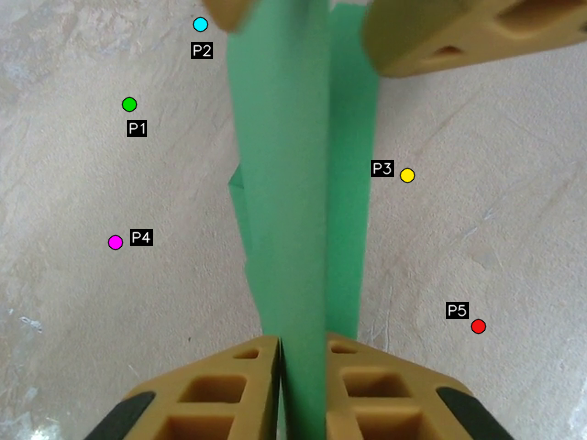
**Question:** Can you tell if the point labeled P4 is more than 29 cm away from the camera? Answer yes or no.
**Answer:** no

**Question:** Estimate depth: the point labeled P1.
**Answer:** 16.8 cm

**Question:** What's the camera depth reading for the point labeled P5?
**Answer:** 10.9 cm

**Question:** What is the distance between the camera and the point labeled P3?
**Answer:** 12.9 cm

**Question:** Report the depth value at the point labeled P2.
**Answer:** 17.7 cm

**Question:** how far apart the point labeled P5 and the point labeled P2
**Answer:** 17.9 cm

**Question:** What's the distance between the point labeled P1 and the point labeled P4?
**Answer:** 6.8 cm

